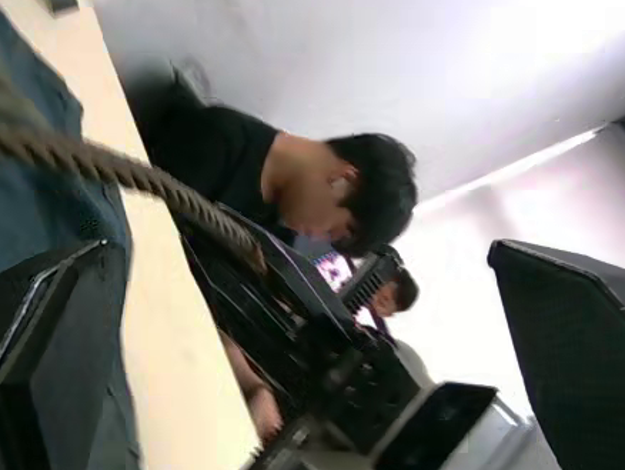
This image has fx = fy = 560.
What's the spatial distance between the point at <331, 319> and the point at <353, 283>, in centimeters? 6.5cm.
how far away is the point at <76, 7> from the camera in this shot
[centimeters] 69.4cm.
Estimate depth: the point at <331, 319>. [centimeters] 19.3cm.
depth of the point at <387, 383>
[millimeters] 194mm.
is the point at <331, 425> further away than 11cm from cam Yes.
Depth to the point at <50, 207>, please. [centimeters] 38.2cm.
